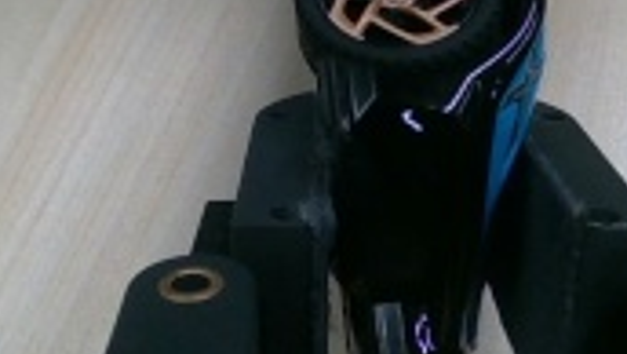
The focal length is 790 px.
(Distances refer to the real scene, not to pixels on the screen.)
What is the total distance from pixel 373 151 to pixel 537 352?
28 millimetres

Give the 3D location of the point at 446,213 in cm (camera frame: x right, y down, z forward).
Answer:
(1.4, 0.4, 8.0)

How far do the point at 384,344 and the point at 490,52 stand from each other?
3.5 centimetres

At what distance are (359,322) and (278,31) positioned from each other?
0.294ft

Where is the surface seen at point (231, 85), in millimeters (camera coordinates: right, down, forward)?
(-16, -18, 157)

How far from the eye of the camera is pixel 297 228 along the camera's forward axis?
7.4cm

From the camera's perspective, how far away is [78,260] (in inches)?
5.54

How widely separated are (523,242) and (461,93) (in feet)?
0.071

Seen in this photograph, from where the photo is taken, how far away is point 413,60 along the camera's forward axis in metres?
0.067

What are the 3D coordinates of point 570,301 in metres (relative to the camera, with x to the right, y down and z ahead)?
(0.024, 0.011, 0.074)

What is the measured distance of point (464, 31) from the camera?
67 mm

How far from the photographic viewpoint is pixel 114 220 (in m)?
0.144

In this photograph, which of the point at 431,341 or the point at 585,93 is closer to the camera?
the point at 431,341

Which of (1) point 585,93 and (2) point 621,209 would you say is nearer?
(2) point 621,209

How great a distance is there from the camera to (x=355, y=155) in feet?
0.249

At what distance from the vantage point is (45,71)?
0.532 ft

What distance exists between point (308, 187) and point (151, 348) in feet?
0.076

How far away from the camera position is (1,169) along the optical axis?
151 millimetres

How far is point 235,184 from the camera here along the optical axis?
0.480 feet
